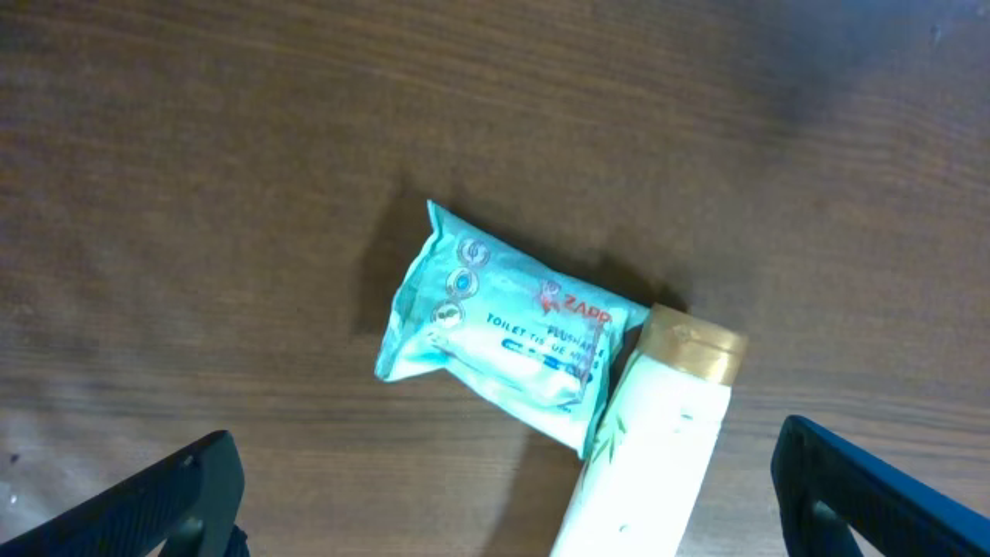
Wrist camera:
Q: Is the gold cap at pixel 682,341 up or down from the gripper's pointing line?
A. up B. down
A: B
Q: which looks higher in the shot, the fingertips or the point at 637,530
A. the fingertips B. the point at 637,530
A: A
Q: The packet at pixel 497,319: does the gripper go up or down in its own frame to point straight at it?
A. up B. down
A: B
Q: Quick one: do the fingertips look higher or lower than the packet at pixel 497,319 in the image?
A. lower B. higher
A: A
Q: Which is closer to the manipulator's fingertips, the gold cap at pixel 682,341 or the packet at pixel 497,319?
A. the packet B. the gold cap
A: A
